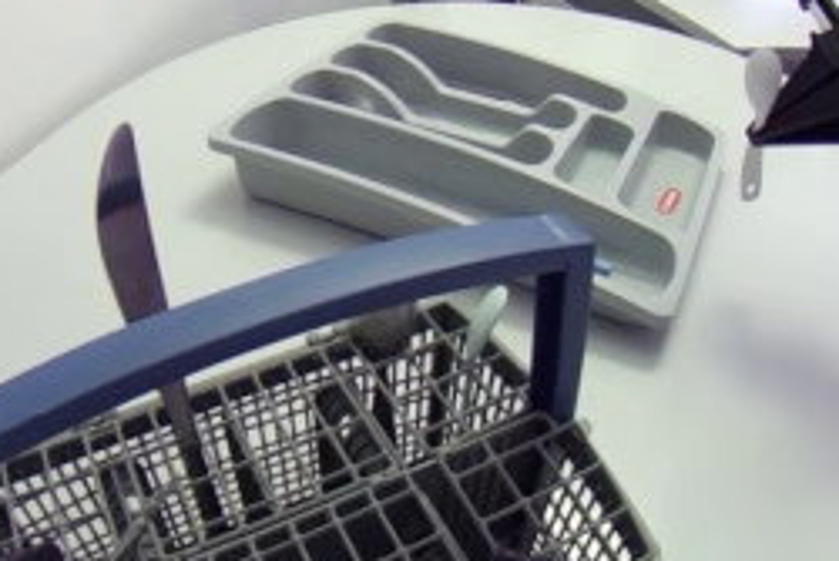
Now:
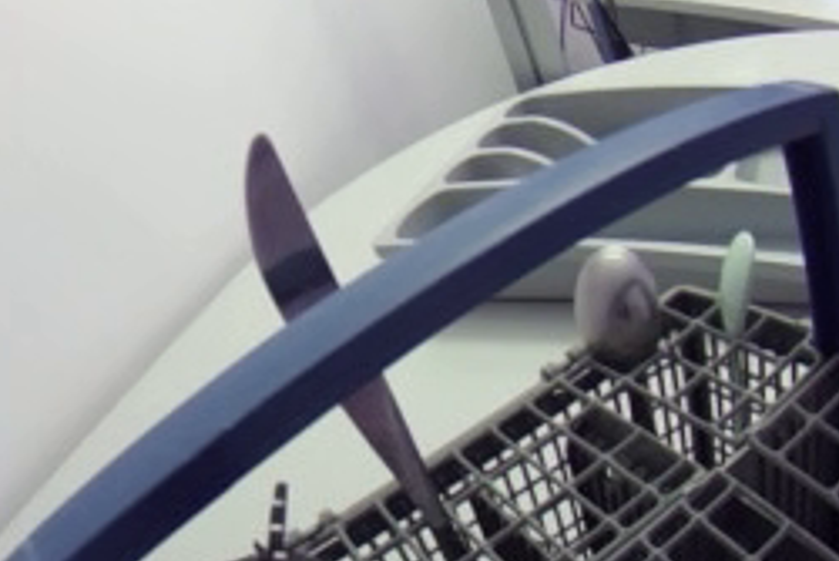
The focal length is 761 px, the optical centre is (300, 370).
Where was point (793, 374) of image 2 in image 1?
[507, 408]
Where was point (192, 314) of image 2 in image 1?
[25, 144]
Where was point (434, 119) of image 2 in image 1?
[303, 1]
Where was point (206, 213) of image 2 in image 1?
[60, 50]
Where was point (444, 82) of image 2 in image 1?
out of view
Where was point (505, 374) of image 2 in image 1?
hidden
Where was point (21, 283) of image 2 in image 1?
out of view
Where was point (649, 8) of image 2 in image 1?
out of view
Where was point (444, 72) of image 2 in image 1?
out of view
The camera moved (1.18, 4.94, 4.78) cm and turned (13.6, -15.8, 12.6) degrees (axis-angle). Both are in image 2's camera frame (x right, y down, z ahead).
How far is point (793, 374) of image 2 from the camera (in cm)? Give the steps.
In image 1: (507, 408)
Lens distortion: too large to triangulate
Depth by eye: about 19.3 cm
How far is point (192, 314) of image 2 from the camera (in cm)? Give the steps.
In image 1: (25, 144)
Lens distortion: too large to triangulate
Depth by eye: about 73.7 cm
